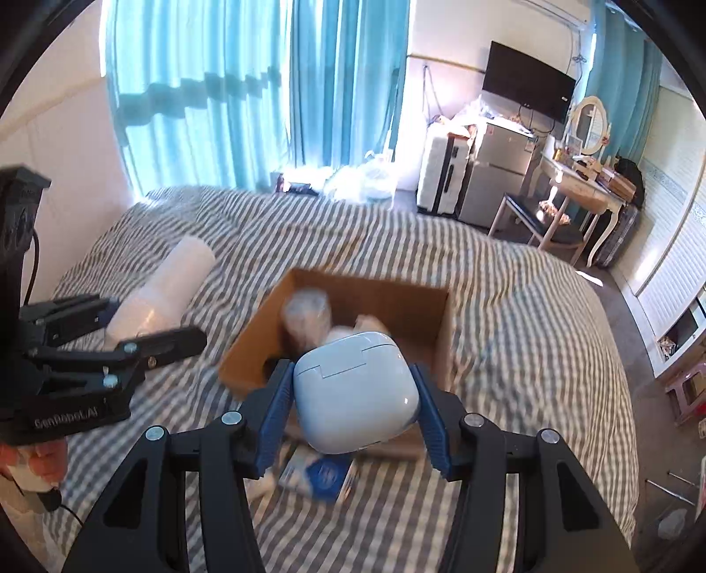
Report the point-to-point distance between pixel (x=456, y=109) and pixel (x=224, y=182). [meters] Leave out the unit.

1.72

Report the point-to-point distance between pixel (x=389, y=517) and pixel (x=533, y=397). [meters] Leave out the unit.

0.24

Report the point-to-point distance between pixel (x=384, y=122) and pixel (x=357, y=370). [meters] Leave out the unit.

2.31

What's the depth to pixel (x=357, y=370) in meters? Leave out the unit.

0.10

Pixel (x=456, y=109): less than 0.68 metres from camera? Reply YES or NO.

NO

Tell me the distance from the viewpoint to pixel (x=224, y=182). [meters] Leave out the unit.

1.40

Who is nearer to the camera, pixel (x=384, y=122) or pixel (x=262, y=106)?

pixel (x=262, y=106)

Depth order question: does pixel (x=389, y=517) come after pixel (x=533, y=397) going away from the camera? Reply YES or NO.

NO

